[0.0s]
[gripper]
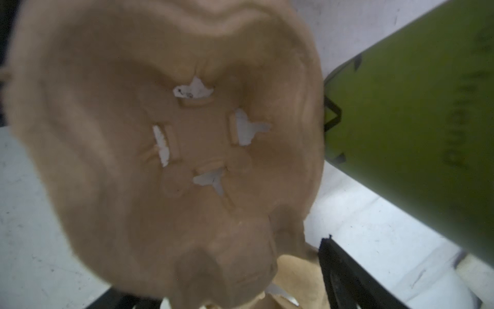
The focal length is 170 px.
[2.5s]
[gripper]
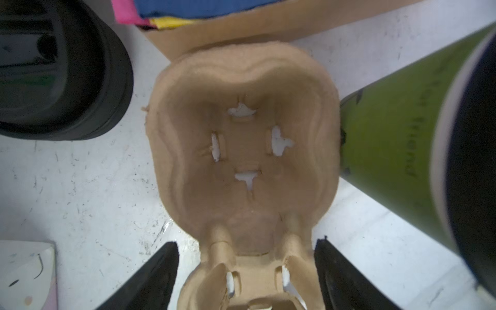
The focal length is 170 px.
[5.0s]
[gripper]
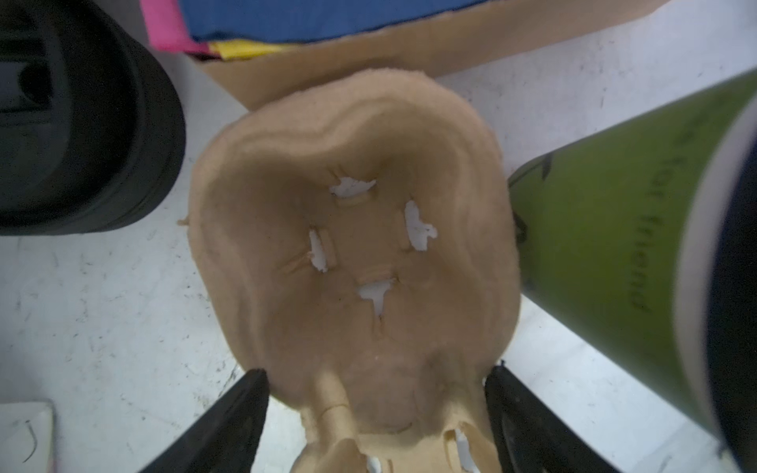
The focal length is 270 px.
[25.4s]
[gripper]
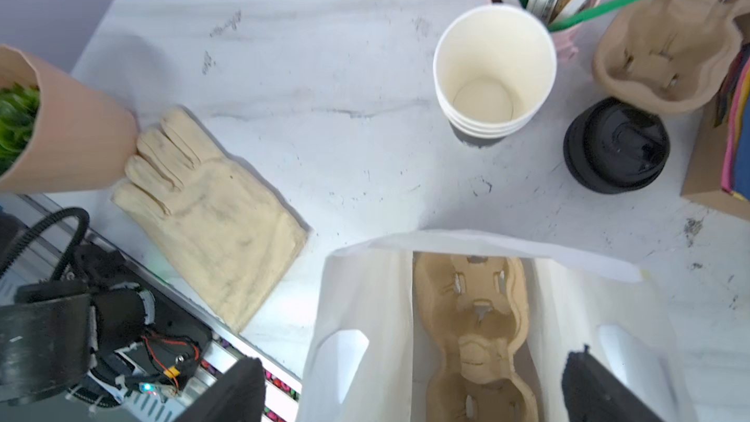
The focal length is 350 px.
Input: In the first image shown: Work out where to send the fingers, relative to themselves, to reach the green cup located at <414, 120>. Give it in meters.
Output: 0.043 right, then 0.075 up, then 0.020 back
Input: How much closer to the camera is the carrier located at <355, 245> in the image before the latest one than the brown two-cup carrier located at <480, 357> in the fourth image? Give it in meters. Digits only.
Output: 0.207
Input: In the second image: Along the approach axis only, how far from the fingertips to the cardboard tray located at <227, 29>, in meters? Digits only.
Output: 0.046
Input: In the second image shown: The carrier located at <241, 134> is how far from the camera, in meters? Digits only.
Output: 0.132
